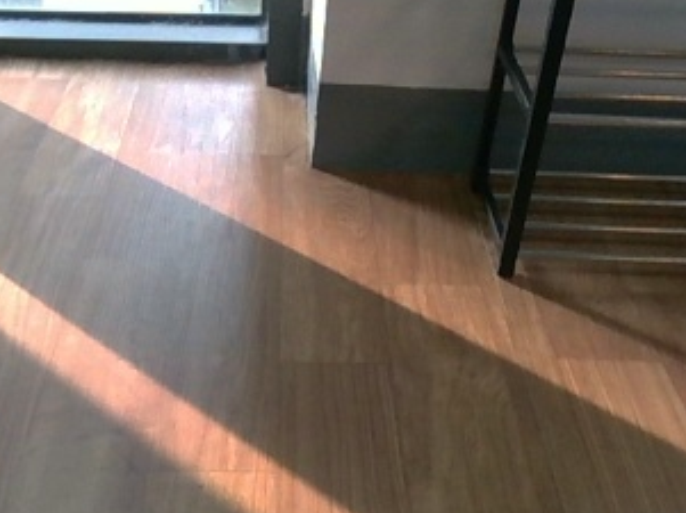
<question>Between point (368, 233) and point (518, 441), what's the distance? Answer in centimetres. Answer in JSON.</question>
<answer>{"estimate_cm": 33.4}</answer>
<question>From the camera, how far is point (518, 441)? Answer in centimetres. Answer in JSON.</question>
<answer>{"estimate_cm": 79.6}</answer>
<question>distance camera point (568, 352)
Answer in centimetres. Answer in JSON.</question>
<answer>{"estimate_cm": 89.6}</answer>
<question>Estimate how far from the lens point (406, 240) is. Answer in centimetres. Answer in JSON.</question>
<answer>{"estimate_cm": 103.8}</answer>
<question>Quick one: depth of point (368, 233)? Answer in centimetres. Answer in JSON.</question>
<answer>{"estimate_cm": 104.7}</answer>
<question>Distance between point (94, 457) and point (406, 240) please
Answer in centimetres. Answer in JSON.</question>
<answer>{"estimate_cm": 44.3}</answer>
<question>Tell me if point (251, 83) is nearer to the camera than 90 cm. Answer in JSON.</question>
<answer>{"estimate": false}</answer>
